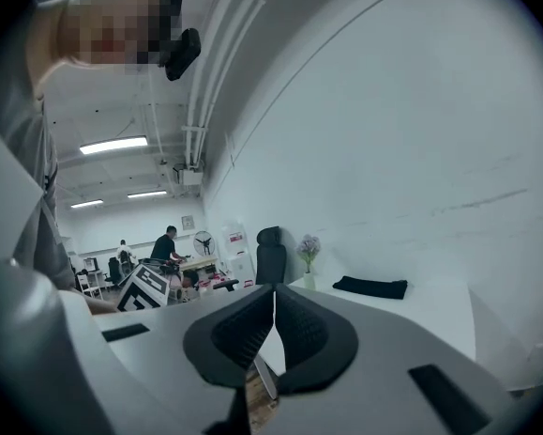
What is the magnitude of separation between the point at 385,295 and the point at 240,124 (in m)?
2.102

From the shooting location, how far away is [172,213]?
14.421 feet

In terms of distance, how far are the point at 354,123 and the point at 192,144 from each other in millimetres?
2689

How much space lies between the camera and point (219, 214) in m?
3.081

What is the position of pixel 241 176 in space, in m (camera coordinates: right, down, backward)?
(-0.388, -0.532, -1.773)

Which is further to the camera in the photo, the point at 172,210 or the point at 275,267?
the point at 172,210

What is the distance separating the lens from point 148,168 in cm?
318.8

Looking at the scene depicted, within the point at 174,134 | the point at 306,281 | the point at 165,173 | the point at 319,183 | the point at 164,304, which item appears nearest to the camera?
the point at 164,304

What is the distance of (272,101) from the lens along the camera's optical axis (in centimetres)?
102.9

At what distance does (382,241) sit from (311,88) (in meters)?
0.972

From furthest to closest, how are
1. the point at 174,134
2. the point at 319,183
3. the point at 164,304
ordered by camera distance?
the point at 174,134, the point at 319,183, the point at 164,304

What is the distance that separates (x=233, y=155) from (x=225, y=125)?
0.737 m

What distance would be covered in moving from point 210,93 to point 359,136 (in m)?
1.667

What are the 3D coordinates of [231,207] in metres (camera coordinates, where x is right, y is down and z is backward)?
(-0.671, -0.172, -2.312)

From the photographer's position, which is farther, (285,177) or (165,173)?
(165,173)

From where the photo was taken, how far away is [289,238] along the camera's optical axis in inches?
44.66

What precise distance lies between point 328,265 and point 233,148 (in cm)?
191.5

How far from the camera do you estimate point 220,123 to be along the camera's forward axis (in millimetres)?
2294

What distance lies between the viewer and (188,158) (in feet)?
8.154

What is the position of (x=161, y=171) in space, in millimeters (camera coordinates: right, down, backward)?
(-3269, -1361, -3536)

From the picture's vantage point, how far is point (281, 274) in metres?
0.999

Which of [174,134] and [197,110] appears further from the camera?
[174,134]

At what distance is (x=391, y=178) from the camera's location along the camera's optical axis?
1.565ft
